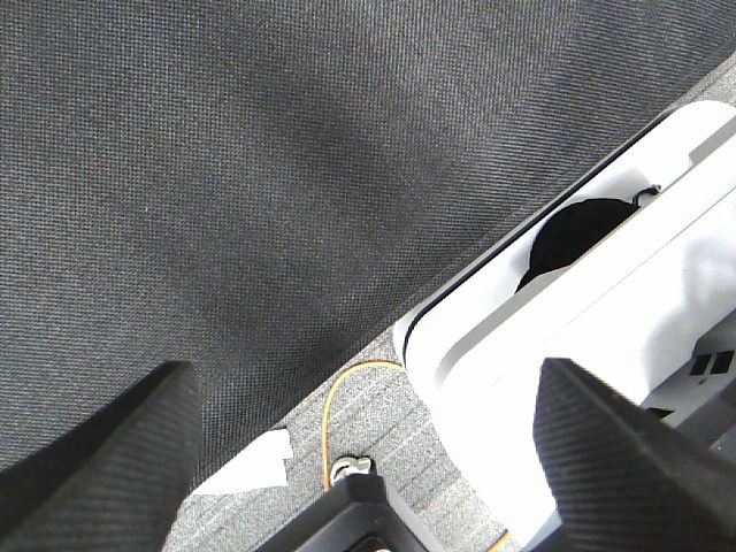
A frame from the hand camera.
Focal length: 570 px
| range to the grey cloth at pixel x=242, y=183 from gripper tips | 15.3 centimeters |
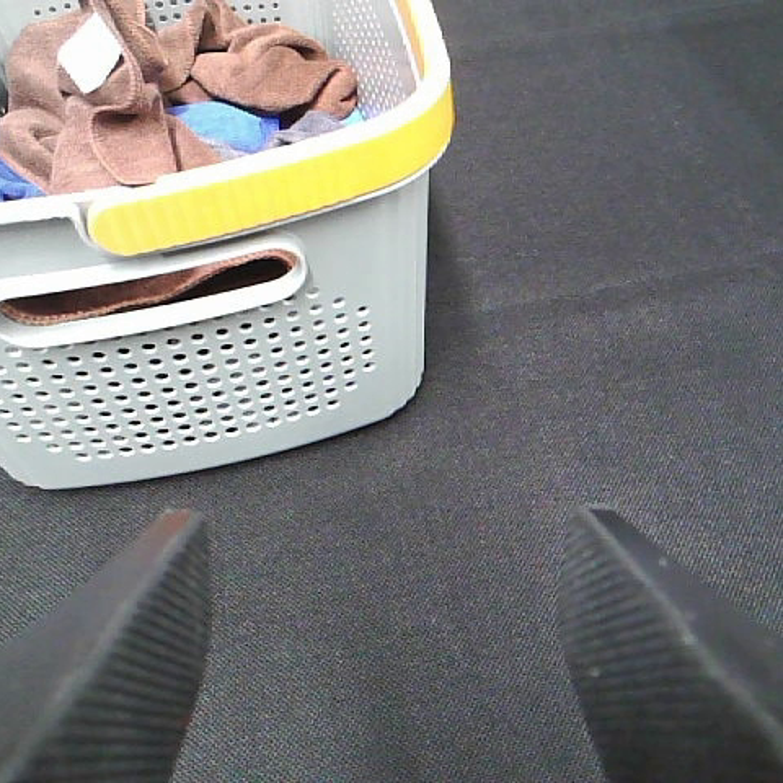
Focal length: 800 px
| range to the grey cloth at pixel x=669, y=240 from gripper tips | 43.6 centimeters |
